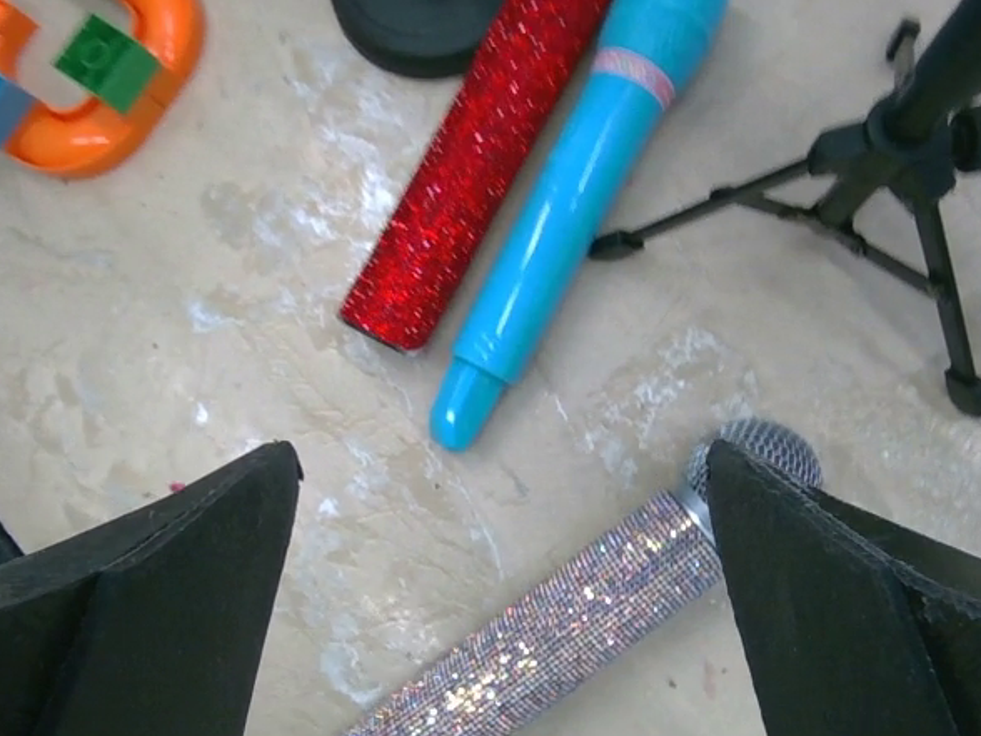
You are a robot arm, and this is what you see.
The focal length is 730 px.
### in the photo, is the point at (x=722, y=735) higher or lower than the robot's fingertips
lower

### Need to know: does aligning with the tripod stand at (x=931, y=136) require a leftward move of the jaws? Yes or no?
no

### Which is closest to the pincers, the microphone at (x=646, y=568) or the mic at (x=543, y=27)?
microphone

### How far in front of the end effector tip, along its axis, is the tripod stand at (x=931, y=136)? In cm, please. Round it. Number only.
11

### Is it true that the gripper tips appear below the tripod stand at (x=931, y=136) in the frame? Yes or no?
yes

